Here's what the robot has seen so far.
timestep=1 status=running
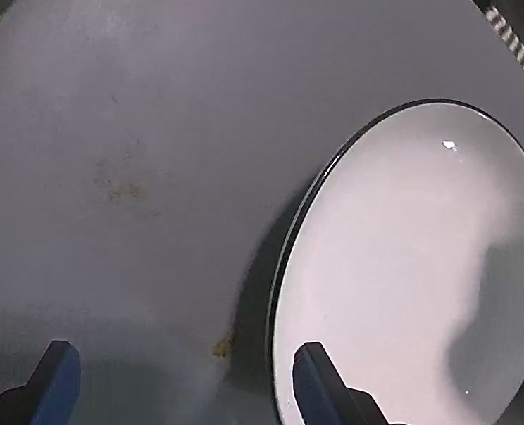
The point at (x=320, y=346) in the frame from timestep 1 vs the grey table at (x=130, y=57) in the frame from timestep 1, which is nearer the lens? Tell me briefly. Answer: The point at (x=320, y=346) in the frame from timestep 1 is nearer.
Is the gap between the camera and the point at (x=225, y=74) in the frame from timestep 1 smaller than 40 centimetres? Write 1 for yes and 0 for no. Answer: 1
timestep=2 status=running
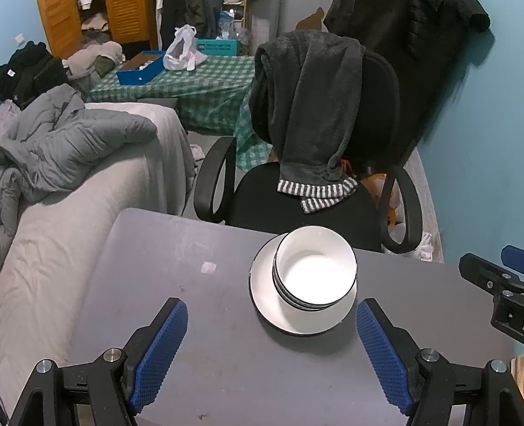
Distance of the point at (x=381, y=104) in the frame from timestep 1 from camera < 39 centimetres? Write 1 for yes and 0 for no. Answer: 1
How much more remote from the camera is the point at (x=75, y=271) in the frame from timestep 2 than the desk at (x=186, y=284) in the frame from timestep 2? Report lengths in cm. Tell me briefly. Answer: 22.1 centimetres more distance.
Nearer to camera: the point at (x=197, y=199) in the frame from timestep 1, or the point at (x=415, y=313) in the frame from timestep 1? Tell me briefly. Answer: The point at (x=197, y=199) in the frame from timestep 1 is nearer the lens.
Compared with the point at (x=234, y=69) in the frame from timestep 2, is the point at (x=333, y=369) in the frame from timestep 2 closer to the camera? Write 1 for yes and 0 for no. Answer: 1
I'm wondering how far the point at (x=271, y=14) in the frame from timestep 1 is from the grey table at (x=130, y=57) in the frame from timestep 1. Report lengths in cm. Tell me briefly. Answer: Somewhere around 6.0 centimetres.
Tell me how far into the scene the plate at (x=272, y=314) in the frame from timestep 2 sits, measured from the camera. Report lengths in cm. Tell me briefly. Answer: Its depth is about 34.2 centimetres.
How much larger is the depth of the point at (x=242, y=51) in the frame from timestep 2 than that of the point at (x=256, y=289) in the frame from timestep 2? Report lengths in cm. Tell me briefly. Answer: It's 136.4 centimetres deeper.
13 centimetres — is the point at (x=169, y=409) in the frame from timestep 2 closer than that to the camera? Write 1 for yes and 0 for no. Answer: 0
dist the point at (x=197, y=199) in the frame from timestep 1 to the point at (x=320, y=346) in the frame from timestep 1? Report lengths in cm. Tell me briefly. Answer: Just about 7.2 centimetres.
